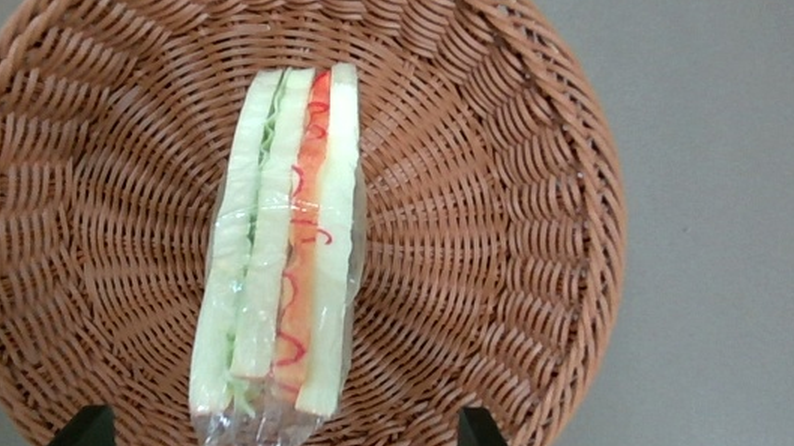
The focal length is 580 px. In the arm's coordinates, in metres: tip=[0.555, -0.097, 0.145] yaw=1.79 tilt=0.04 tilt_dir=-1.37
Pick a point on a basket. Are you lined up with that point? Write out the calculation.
Basket: pixel (481, 131)
Going straight down, the gripper lands at: (296, 389)
Gap right in the image ~ 0.078 m
Gap up in the image ~ 0.077 m
Image right, in the arm's axes = (cos(yaw), sin(yaw)) = (cos(1.79), sin(1.79)) = (-0.217, 0.976)
Image up, in the arm's axes = (-sin(yaw), cos(yaw)) = (-0.976, -0.217)
Move = gap right * image right + gap up * image up = 0.078 * (-0.217, 0.976) + 0.077 * (-0.976, -0.217) = (-0.092, 0.059) m
Goal = tip + move = (0.555, -0.097) + (-0.092, 0.059) = (0.463, -0.038) m
Distance to move = sqrt((-0.092)**2 + 0.059**2) = 0.109 m
Lined up (within 0.02 m)? 0.109 >= 0.02, so no
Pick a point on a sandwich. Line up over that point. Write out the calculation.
Sandwich: pixel (282, 266)
Going straight down, the gripper lands at: (296, 389)
Gap right in the image ~ -0.006 m
Gap up in the image ~ 0.033 m
Image right, in the arm's axes = (cos(yaw), sin(yaw)) = (cos(1.79), sin(1.79)) = (-0.217, 0.976)
Image up, in the arm's axes = (-sin(yaw), cos(yaw)) = (-0.976, -0.217)
Move = gap right * image right + gap up * image up = -0.006 * (-0.217, 0.976) + 0.033 * (-0.976, -0.217) = (-0.031, -0.013) m
Goal = tip + move = (0.555, -0.097) + (-0.031, -0.013) = (0.524, -0.110) m
Distance to move = sqrt((-0.031)**2 + (-0.013)**2) = 0.034 m
Already lined up (within 0.02 m)? 0.034 >= 0.02, so no
